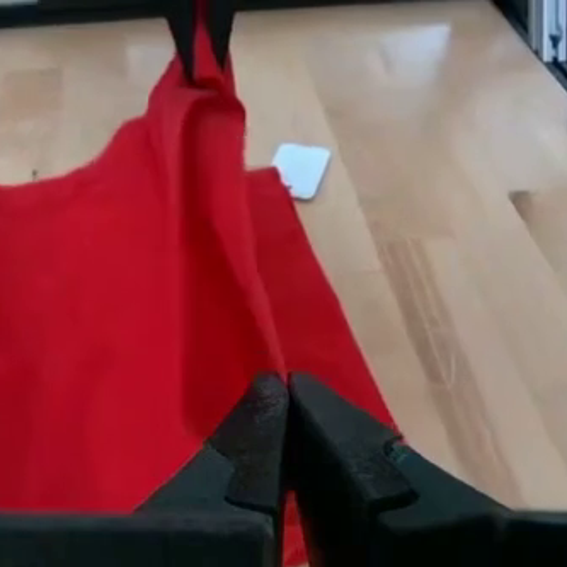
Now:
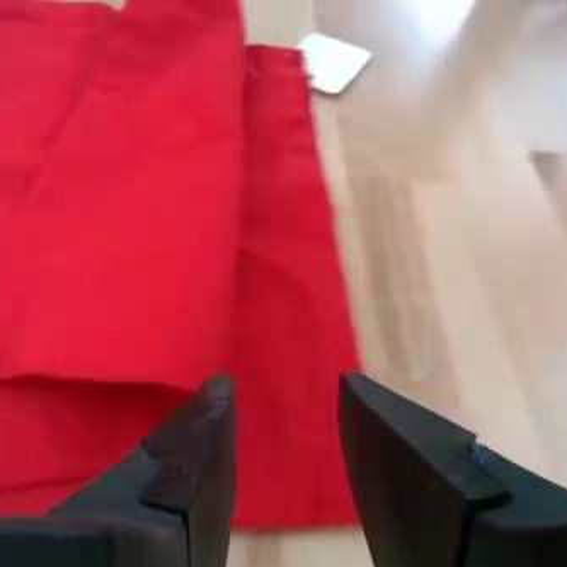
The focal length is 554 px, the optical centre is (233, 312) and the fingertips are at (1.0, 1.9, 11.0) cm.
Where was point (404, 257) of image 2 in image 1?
[427, 300]
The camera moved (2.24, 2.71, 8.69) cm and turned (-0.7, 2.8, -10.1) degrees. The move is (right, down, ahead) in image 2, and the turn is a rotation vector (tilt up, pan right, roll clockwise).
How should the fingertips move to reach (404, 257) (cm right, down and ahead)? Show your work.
Same point in image 1: (427, 300)
Lens distortion: small
With the camera's turn undone = (427, 300) rotated by (0.7, -2.8, 10.1) degrees = (397, 325)
Shift in y = 325 − 257 = 68 px
Pixels from centre = 325 − 312 = 13 px
Depth = (focal length × move down − pixels from centre × move ahead) / shift = (554 × 2.71 − 13 × 8.69) / 68 = (1501.34 − 112.97) / 68 = 1388.37 / 68 = 20.4 cm
Right of the camera = (x − centre x) × depth / focal length = (404 − 233) × 20.4 / 554 = 6.3 cm
Down from the camera = (y − centre y) × depth / focal length = (257 − 312) × 20.4 / 554 = -2.0 cm
From the fingertips = (right, down, depth) − fingertips = (6.3, -2.0, 20.4) − (1.0, 1.9, 11.0) = (5.3, -3.9, 9.4) cm
Is that point where the fingertips would close? no
